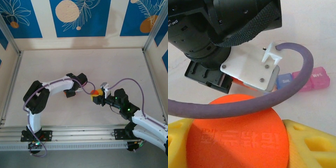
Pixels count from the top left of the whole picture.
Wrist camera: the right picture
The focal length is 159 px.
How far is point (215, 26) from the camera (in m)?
0.137
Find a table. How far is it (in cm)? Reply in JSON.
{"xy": [333, 35], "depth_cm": 37.4}
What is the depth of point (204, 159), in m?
0.071
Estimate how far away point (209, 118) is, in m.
0.073
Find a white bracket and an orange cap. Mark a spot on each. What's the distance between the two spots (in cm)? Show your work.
White bracket: pixel (249, 65), depth ~ 21.2 cm
Orange cap: pixel (237, 138), depth ~ 7.5 cm
Offset in the image plane ~ 4.3 cm
Depth offset = 21.2 - 7.5 = 13.7 cm
Total distance = sqrt(offset in the image plane**2 + depth offset**2) = sqrt(4.3**2 + 13.7**2) = 14.4 cm
